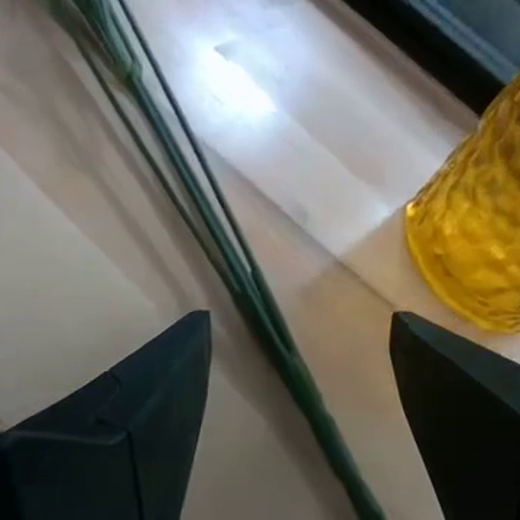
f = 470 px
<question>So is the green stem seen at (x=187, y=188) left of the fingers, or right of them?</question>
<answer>left</answer>
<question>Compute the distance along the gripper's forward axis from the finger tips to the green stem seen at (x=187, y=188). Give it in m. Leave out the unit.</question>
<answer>0.033</answer>
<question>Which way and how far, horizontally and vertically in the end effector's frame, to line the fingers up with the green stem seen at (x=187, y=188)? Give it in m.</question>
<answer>left by 0.033, up by 0.027</answer>
